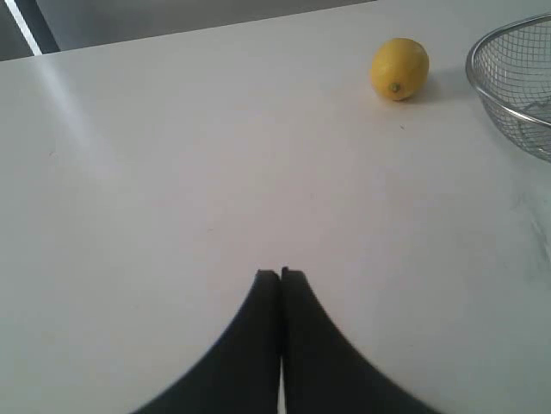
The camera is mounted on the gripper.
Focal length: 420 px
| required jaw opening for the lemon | 5.4 centimetres |
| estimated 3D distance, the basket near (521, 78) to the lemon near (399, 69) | 11.4 centimetres |
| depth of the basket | 40.2 centimetres |
